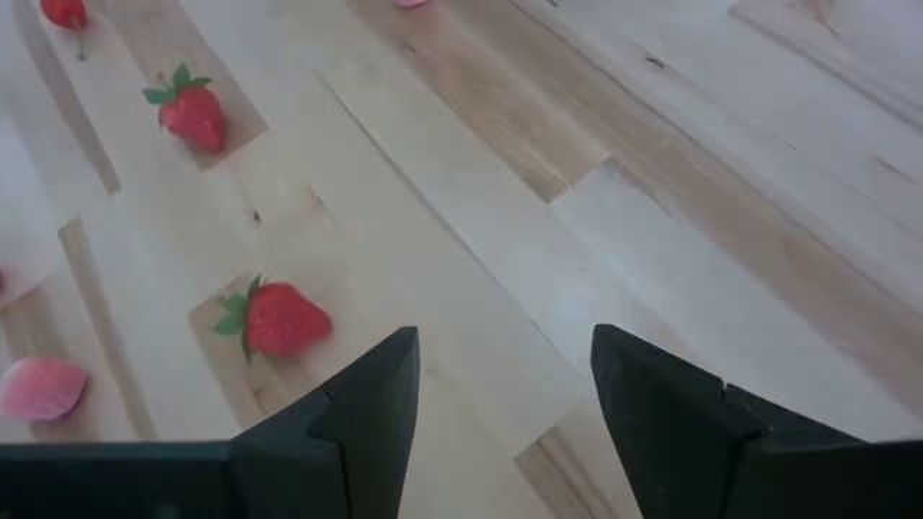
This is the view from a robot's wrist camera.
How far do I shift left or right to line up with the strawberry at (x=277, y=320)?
Roughly 9.2 centimeters to the left for the strawberry at (x=277, y=320).
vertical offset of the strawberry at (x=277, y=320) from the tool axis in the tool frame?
For the arm to point straight at the strawberry at (x=277, y=320), its up/down shift in the gripper's own frame is 3.9 centimeters down.
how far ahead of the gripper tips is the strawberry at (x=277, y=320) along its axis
The strawberry at (x=277, y=320) is 8.5 centimeters ahead.
